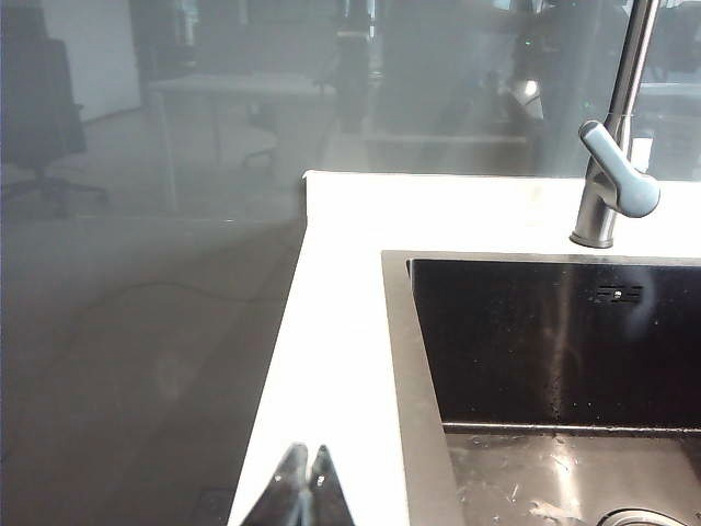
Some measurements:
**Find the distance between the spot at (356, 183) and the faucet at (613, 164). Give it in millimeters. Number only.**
273

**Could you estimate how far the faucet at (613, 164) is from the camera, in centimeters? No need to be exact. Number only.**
47

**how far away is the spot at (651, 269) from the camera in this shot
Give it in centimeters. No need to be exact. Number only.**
49

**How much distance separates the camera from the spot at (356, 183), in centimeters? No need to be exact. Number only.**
60

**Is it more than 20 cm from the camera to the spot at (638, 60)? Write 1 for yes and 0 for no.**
1

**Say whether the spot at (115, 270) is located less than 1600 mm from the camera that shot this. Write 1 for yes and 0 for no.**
1

